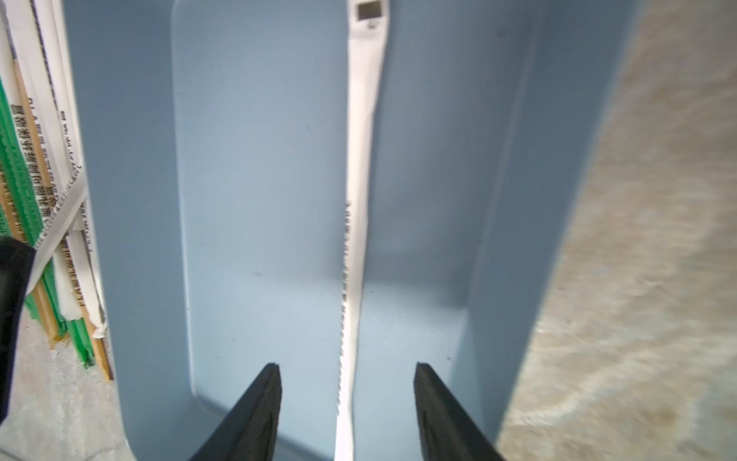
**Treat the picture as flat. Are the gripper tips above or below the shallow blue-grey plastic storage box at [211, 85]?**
below

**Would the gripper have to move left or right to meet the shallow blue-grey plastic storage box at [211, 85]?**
left

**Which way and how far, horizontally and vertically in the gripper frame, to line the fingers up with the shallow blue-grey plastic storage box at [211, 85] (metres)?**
0.074m to the left; 0.091m up

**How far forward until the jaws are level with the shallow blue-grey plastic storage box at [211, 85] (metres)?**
about 0.082m

